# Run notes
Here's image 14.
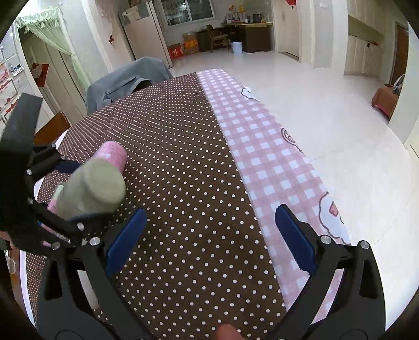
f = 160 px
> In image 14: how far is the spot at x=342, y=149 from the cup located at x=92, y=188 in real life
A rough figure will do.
61 inches
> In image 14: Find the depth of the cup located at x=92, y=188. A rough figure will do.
5 inches
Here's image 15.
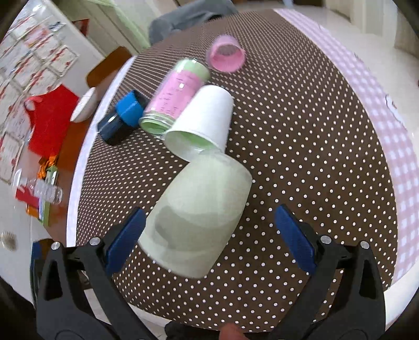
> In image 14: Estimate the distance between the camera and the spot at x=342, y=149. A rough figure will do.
41 inches
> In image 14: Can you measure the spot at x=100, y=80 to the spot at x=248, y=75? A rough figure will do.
81 inches
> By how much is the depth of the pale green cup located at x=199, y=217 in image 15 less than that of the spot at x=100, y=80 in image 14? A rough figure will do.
21 inches
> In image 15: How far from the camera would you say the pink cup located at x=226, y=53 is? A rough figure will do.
10 inches
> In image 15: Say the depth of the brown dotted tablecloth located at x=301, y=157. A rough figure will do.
7 inches
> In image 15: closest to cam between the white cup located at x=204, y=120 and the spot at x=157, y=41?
the white cup located at x=204, y=120
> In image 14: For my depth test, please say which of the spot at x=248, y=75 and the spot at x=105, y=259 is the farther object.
the spot at x=248, y=75
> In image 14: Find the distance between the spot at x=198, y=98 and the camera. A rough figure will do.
14 inches
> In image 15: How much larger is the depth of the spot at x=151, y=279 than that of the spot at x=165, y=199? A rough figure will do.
2 inches
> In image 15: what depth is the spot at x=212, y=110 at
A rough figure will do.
7 inches
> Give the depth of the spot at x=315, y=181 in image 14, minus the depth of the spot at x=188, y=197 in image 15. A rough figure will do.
2 inches
